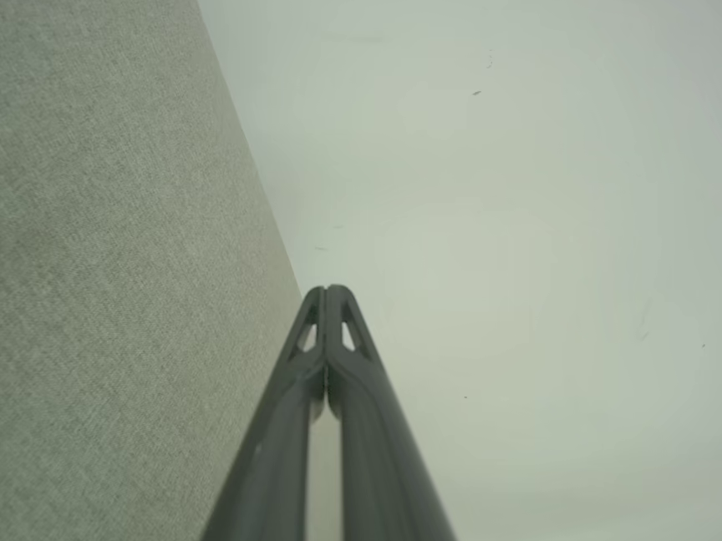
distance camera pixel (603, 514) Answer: About 82.9 centimetres
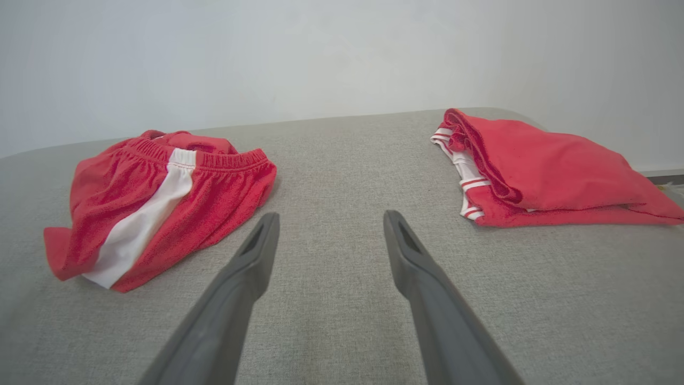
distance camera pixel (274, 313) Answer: About 19.0 centimetres
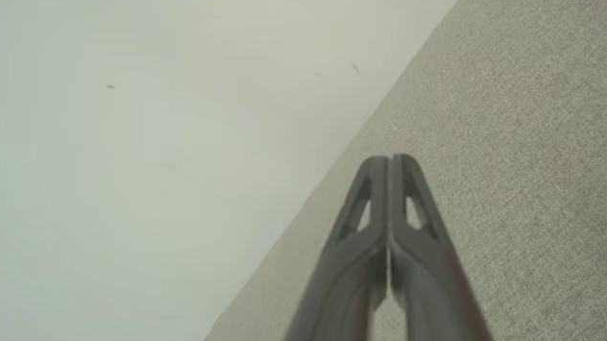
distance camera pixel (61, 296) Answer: About 82.2 centimetres
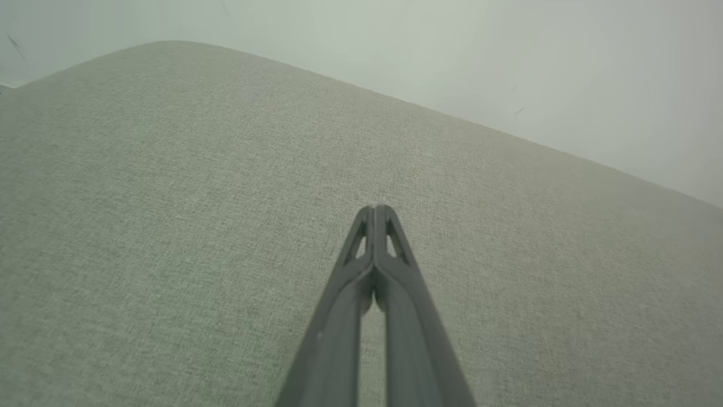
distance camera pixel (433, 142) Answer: About 36.4 centimetres
